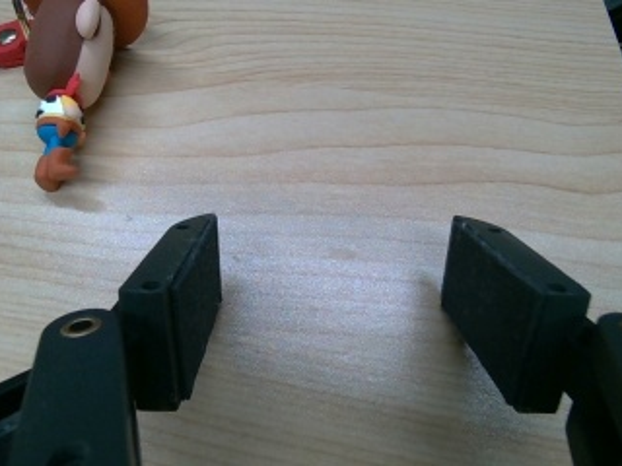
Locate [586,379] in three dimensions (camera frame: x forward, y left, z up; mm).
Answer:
(65, -42, -22)

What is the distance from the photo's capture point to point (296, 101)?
0.466 ft

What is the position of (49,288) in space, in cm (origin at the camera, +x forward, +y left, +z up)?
(10.7, 6.8, -1.4)

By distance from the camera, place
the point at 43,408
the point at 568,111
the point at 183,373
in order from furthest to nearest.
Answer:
the point at 568,111 → the point at 183,373 → the point at 43,408

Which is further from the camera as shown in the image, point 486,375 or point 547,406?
point 486,375

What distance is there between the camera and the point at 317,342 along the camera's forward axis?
10.3cm

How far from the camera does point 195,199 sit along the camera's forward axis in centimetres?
12.2

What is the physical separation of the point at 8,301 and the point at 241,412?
0.07 metres

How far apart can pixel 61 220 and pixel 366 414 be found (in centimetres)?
9.7

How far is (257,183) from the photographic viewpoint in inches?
4.94

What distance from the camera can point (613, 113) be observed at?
0.14 meters

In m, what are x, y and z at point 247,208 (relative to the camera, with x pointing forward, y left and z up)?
(0.121, 0.018, 0.007)

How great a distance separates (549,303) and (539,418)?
4.6 centimetres

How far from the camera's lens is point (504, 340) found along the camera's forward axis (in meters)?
0.07

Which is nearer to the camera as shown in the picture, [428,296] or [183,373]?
[183,373]

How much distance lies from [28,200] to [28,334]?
1.62 inches

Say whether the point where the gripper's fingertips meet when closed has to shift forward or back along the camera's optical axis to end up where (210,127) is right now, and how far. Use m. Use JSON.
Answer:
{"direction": "forward", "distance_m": 0.023}

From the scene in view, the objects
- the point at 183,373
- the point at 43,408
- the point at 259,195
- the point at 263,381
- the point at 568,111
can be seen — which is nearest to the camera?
the point at 43,408

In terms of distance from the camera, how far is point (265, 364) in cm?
10.0

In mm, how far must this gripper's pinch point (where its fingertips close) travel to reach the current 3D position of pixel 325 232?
9

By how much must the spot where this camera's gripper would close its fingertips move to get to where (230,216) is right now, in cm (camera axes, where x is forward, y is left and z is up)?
(0.7, 2.8, 1.1)

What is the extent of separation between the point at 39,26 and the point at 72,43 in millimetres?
13

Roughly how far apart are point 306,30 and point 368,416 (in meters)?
0.14

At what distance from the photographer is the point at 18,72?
0.14 metres

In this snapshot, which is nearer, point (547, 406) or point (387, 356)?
point (547, 406)

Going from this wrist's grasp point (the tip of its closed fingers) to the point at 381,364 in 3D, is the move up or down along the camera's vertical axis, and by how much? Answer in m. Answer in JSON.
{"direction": "down", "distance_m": 0.025}

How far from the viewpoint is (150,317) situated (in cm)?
6.5
